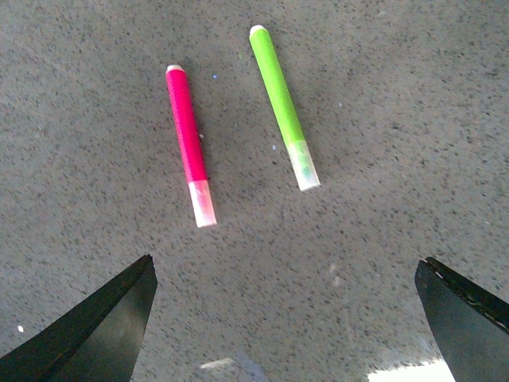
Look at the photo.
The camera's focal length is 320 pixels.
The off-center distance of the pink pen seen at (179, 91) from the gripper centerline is 2.7 in to the left.
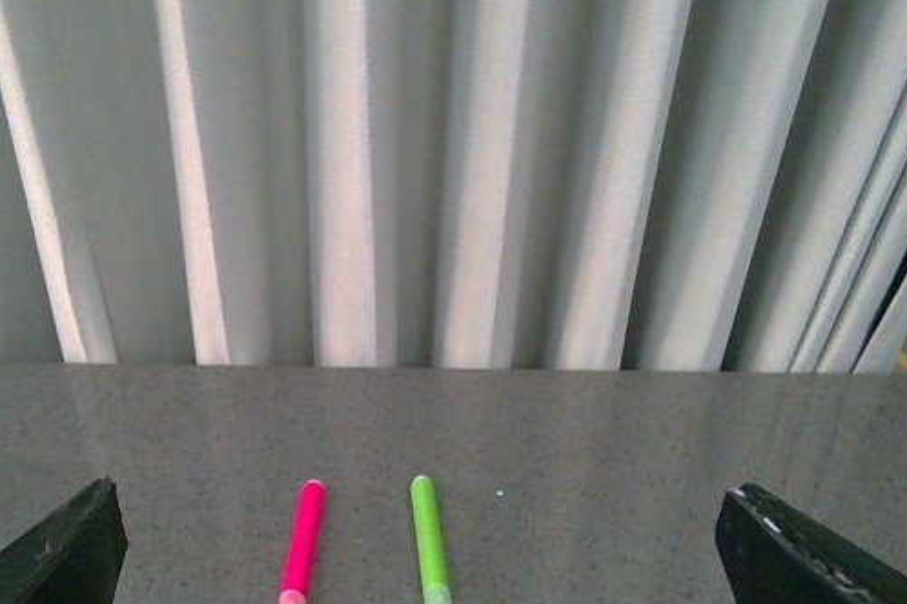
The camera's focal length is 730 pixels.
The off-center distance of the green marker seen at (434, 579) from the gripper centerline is 1.6 in to the right.
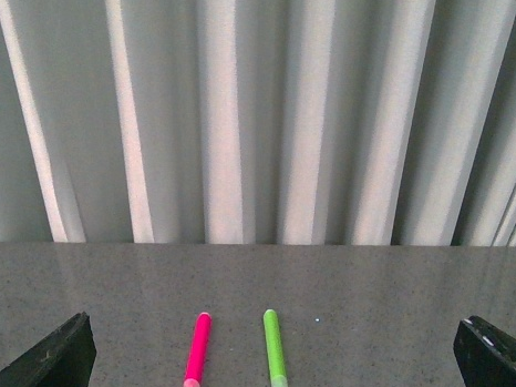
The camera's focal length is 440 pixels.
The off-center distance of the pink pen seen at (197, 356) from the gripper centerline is 1.7 in to the left.
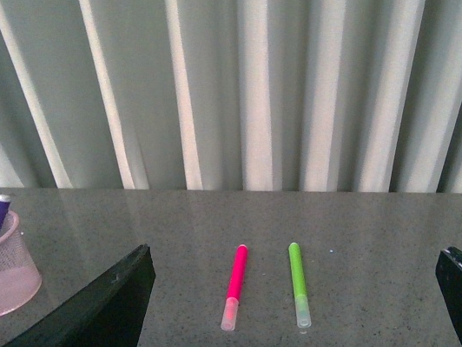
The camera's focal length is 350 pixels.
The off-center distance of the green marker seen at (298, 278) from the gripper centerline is 1.5 in to the right.
